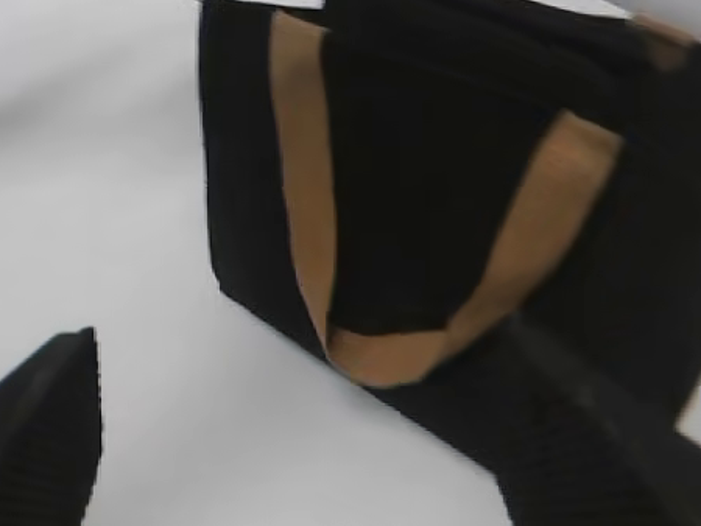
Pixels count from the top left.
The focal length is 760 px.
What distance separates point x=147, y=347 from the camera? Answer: 44.8 cm
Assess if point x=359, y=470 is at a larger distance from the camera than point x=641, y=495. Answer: yes
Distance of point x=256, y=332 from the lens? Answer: 45.0 cm
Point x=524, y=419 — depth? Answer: 10.8 cm
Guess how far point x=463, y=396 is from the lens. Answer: 37.8 cm
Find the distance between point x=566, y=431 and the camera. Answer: 9.6 cm
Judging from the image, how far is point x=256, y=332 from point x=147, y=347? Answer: 6.5 cm
